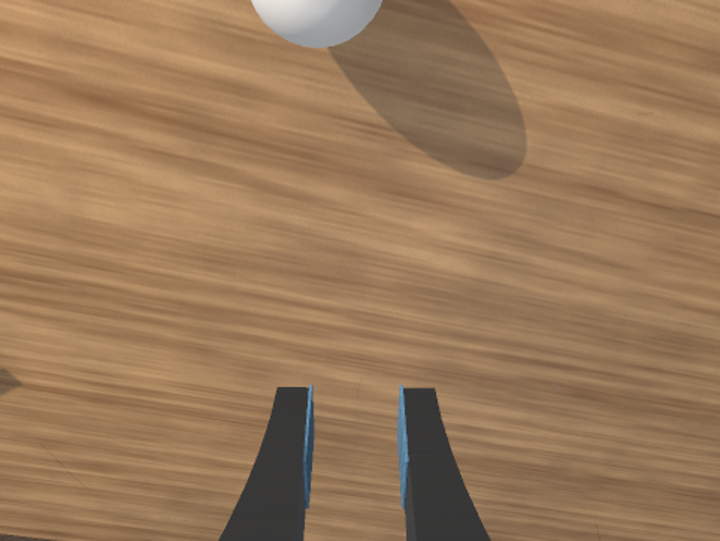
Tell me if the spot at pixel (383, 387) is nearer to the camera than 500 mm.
yes
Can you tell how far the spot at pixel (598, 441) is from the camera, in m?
Roughly 0.369 m from the viewpoint.
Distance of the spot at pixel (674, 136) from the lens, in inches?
Looks like 10.1 in.
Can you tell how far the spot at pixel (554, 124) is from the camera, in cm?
About 25.4 cm from the camera.
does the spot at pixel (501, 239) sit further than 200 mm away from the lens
yes
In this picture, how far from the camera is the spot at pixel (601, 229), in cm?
28.3 cm, roughly.
